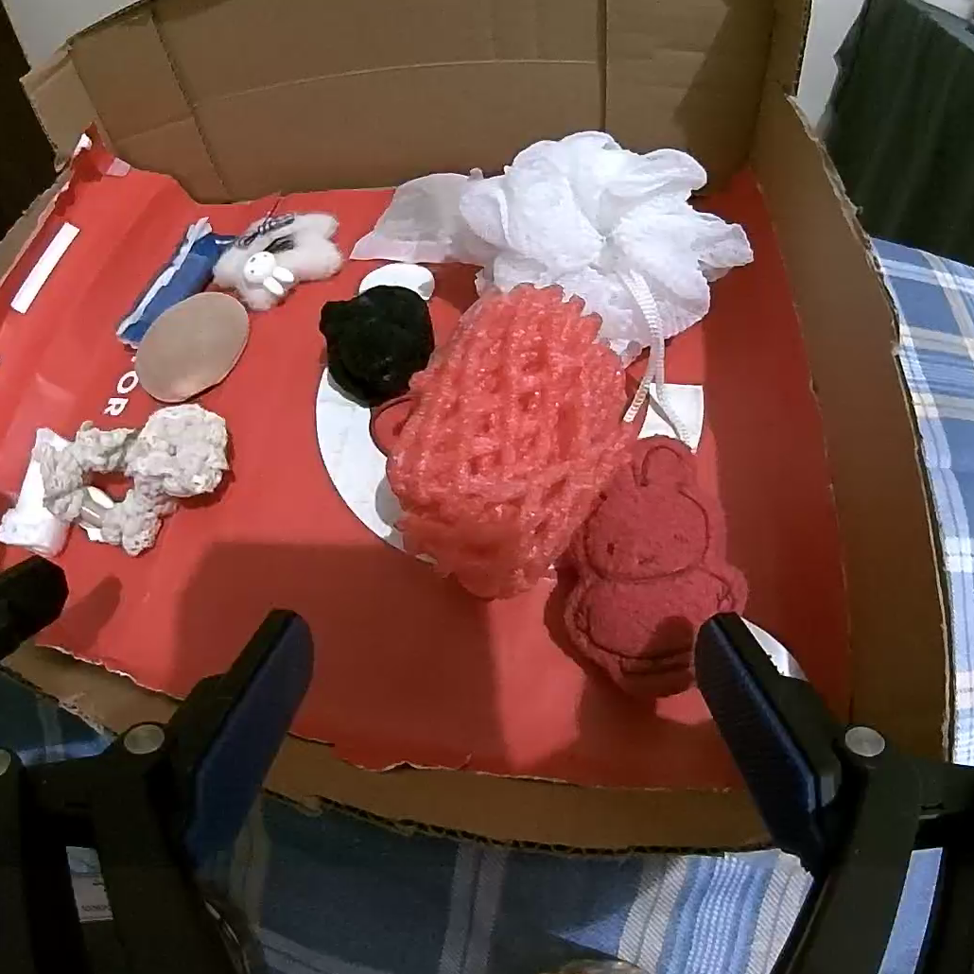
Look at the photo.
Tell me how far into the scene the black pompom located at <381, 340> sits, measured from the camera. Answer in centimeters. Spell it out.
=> Eighteen centimetres.
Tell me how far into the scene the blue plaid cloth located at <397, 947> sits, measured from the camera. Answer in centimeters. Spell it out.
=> Twelve centimetres.
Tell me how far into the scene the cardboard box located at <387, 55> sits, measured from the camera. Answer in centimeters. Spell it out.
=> Twenty-one centimetres.
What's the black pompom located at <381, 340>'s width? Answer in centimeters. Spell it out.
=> Four centimetres.
